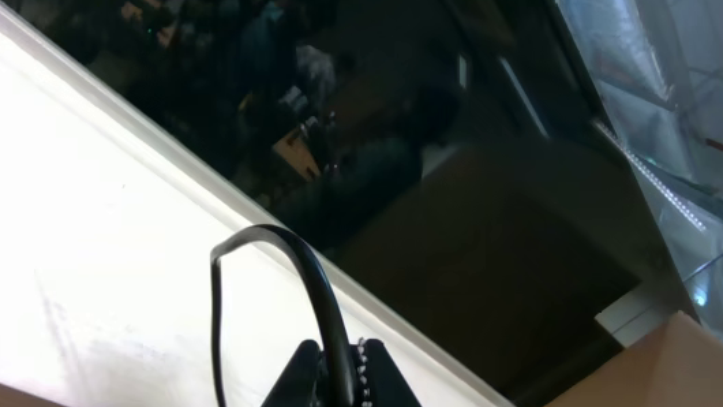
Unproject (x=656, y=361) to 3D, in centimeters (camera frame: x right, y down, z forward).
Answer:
(55.9, 30.0, 85.3)

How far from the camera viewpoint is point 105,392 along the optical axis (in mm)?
583

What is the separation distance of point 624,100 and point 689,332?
2.33m

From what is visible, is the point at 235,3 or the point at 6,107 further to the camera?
the point at 235,3

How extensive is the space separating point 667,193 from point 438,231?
3.06 metres

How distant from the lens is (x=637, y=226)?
87.8 cm

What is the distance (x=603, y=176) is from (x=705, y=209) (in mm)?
3045

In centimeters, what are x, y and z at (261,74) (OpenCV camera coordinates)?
(-13.6, -17.3, 59.3)

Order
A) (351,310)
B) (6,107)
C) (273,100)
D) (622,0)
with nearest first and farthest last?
1. (6,107)
2. (273,100)
3. (351,310)
4. (622,0)

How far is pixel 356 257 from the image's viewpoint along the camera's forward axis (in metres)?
0.73

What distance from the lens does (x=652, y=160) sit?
2.98 meters

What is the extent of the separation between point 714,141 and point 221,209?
3.39 m

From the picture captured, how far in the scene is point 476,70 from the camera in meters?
0.67

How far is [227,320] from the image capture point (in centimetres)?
58.0

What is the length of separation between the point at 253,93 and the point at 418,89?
241mm

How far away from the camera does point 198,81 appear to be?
1.864ft

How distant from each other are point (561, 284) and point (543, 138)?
12.89 inches

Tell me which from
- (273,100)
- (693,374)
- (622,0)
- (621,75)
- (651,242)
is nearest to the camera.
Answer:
(273,100)

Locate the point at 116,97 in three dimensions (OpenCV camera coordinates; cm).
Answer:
(-24.5, -10.6, 43.2)

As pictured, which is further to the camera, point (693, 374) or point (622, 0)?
point (622, 0)

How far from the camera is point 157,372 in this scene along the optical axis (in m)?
0.59

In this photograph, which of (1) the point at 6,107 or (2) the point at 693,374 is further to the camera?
(2) the point at 693,374

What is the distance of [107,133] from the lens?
0.42m
